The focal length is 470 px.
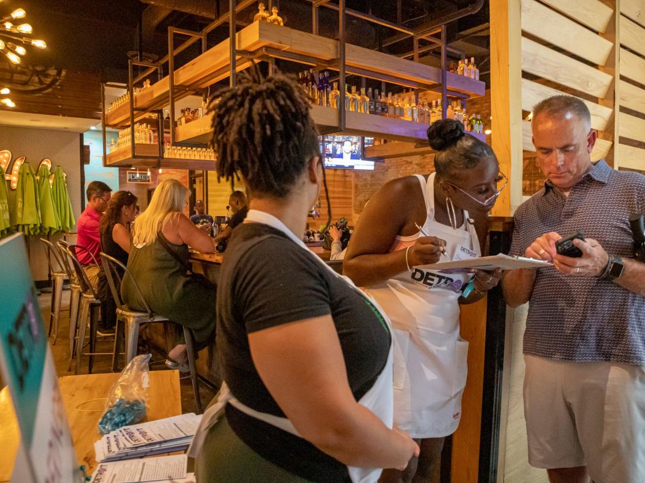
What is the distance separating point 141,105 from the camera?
585 centimetres

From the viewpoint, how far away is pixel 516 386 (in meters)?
2.19

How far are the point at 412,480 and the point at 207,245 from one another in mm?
2242

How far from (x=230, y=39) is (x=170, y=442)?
3106 mm

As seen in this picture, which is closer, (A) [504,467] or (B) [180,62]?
(A) [504,467]

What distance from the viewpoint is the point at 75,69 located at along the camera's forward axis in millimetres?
7105

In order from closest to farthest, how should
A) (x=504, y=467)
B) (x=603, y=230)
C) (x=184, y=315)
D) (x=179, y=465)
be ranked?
(x=179, y=465)
(x=603, y=230)
(x=504, y=467)
(x=184, y=315)

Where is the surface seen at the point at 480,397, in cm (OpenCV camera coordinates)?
(69, 69, 205)

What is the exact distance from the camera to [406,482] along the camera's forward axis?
1768 mm

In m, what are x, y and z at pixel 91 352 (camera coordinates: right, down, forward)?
(-2.07, 1.00, 4.23)

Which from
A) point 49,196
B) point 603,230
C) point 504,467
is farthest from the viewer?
point 49,196

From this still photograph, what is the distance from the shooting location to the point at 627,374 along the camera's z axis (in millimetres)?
1570

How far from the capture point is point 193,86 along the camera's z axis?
4.84 m

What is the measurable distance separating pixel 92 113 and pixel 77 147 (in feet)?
5.11

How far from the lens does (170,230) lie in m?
3.39

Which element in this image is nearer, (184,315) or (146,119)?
(184,315)

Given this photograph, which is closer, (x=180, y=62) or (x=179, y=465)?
(x=179, y=465)

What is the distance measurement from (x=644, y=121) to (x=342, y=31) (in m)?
2.25

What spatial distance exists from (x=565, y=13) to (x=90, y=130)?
10.8 m

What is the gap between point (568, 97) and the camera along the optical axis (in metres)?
1.70

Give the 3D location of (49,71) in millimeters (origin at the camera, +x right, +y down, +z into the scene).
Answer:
(-4559, -2833, 7838)

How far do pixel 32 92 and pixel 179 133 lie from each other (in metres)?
4.75

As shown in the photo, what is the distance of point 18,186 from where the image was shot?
8.35 metres
